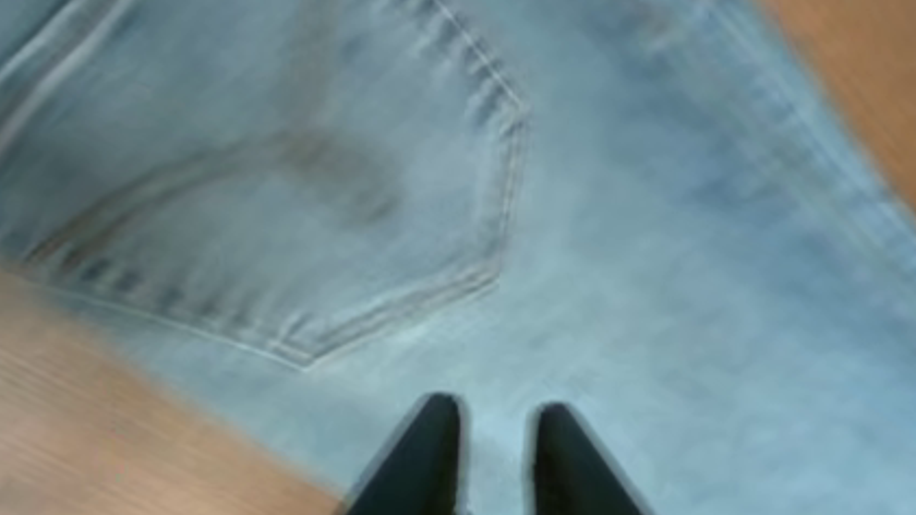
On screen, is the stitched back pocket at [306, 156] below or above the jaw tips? above
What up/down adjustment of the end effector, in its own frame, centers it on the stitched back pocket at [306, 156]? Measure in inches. down 1.0 in
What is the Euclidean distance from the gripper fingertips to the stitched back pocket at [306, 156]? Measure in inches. 6.3 in
